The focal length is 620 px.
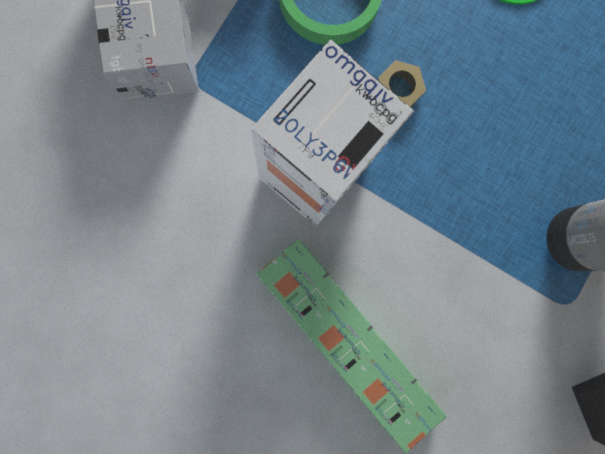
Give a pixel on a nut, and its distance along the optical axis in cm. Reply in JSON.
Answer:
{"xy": [408, 76], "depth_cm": 56.2}

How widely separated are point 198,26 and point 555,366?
0.45 metres

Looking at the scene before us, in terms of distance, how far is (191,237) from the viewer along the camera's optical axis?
0.55 metres

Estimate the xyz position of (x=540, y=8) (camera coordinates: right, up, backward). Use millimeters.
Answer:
(227, 208, -585)

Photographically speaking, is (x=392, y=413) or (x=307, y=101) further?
(x=392, y=413)

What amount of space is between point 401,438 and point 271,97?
1.042 feet

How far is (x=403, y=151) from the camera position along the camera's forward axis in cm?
56.8

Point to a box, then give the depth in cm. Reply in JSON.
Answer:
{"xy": [325, 131], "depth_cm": 37.4}

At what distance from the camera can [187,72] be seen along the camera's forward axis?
0.51 m

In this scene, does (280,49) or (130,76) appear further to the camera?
(280,49)

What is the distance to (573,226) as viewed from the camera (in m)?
0.52

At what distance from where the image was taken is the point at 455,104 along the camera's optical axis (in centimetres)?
57.4

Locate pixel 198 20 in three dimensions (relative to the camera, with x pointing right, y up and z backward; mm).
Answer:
(-95, 188, -570)

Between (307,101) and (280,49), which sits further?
(280,49)

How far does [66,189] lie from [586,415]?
504mm

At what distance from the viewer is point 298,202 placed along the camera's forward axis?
1.641 ft

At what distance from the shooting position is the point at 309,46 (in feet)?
1.88

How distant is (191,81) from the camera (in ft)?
1.75

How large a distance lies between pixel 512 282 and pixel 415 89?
7.74 inches
